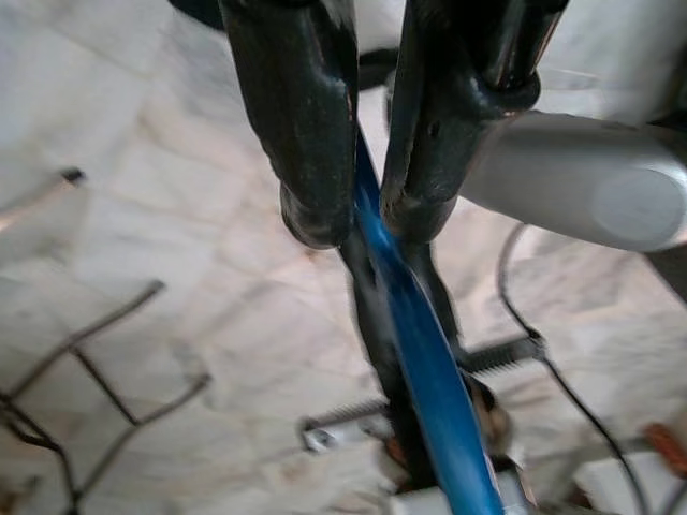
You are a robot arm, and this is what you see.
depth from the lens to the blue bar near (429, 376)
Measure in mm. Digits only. 97
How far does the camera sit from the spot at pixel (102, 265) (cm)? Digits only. 101.6
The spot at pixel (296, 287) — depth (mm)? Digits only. 1156
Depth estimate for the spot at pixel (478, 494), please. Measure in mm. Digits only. 95
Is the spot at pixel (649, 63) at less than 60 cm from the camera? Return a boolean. false
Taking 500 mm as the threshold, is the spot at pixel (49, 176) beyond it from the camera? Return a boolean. true
